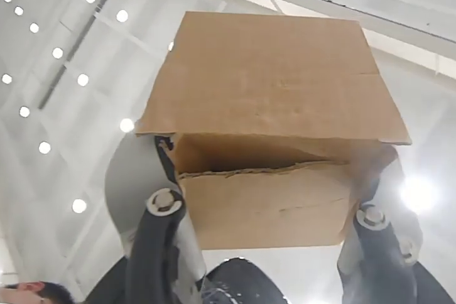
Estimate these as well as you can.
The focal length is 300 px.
<question>The boxy brown corrugated carton at pixel <281, 116> less wide than 13 centimetres? (yes/no)</question>
<answer>Yes</answer>
<question>what depth is the boxy brown corrugated carton at pixel <281, 116> at</question>
<answer>9.8 centimetres</answer>
